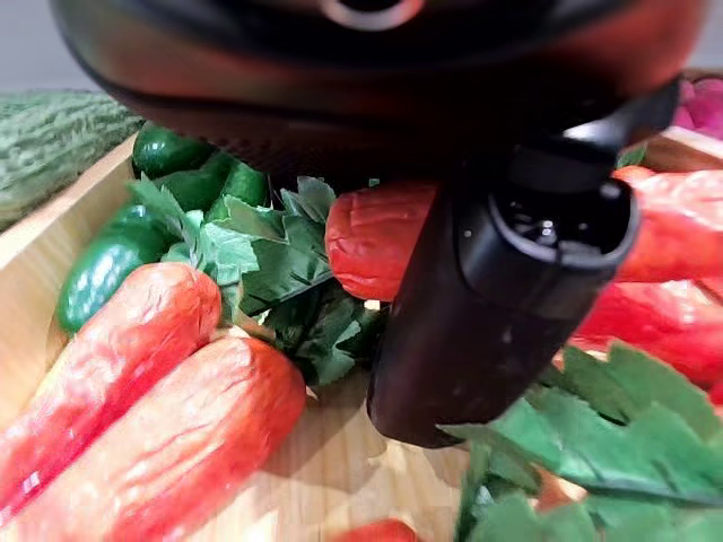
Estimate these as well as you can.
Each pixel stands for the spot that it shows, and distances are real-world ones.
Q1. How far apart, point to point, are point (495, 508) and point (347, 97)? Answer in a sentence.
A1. I get 90 millimetres.

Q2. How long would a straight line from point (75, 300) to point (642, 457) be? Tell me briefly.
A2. 206 millimetres

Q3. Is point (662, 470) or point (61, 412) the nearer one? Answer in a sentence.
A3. Point (662, 470) is closer.

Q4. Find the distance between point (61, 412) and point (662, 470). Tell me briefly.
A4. About 159 millimetres.

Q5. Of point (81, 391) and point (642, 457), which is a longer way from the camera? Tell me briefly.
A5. Probably point (81, 391).

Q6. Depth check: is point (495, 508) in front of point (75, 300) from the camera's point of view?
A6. Yes.

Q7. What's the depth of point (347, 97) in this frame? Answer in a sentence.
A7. Its depth is about 45 millimetres.

